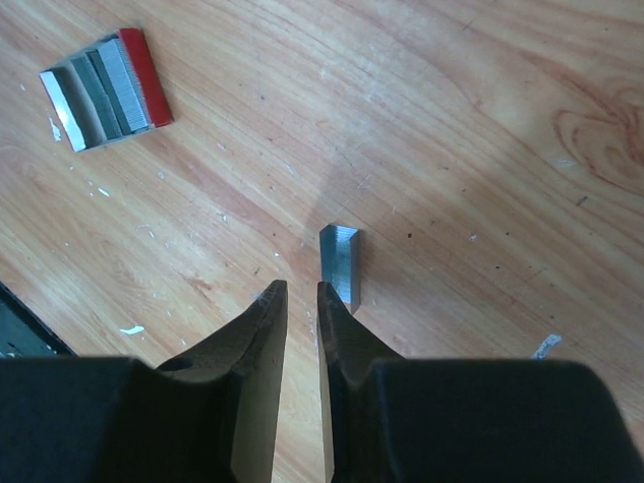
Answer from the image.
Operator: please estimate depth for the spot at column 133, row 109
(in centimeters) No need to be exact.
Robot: About 16 cm from the camera.
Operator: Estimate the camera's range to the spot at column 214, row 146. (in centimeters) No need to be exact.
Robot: It's about 16 cm away.
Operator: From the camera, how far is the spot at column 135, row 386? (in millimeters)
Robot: I'd estimate 34 mm.
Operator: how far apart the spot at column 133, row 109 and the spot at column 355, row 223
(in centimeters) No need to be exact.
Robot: roughly 10 cm
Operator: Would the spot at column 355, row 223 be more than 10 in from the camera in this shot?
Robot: no
